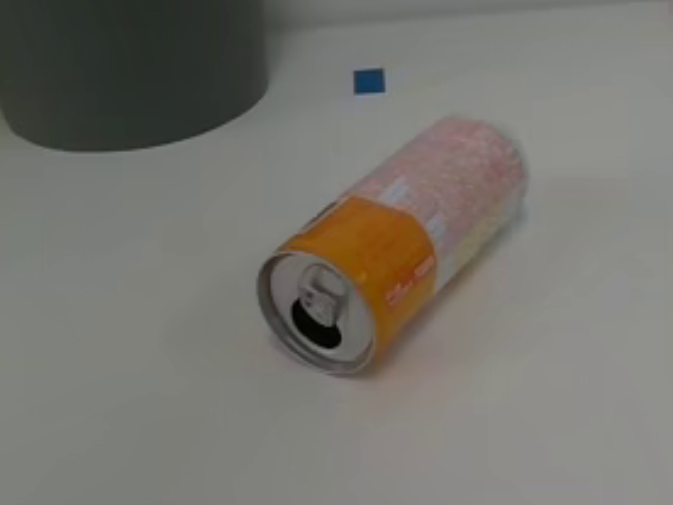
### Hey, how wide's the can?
Somewhere near 0.051 meters.

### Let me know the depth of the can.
Somewhere near 0.332 meters.

